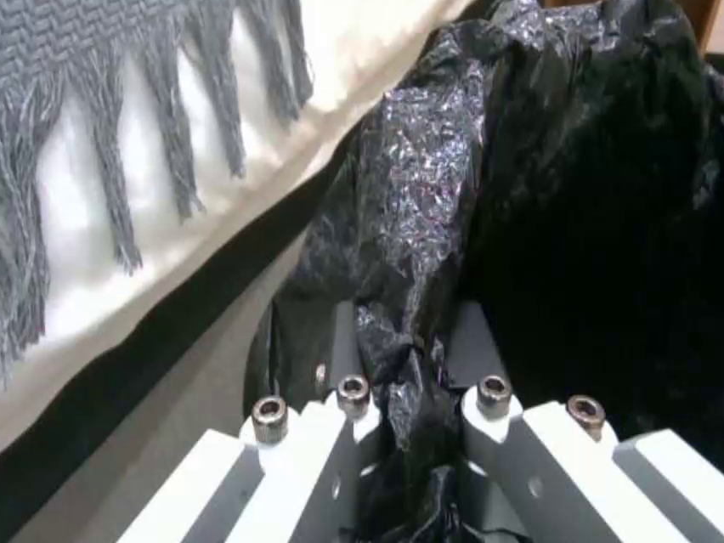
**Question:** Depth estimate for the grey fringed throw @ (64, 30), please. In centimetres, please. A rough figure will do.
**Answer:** 24 centimetres

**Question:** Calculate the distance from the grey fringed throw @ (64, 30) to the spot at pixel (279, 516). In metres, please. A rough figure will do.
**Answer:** 0.26 metres

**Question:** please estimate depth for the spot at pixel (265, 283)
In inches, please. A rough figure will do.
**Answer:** 21 inches

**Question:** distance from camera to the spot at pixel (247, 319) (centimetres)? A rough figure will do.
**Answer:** 52 centimetres

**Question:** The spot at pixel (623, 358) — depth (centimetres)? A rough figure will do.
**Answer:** 20 centimetres

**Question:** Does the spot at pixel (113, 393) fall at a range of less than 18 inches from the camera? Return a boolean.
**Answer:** true

